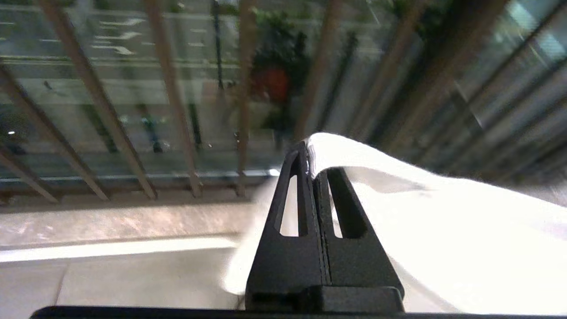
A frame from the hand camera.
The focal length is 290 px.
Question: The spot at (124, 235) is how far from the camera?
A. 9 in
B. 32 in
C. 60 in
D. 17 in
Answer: B

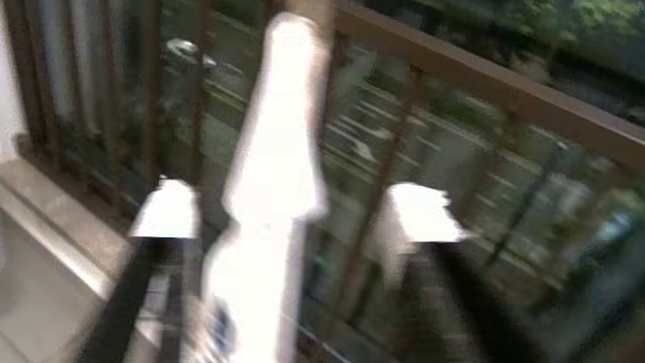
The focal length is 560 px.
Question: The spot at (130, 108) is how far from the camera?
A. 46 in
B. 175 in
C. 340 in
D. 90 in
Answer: A

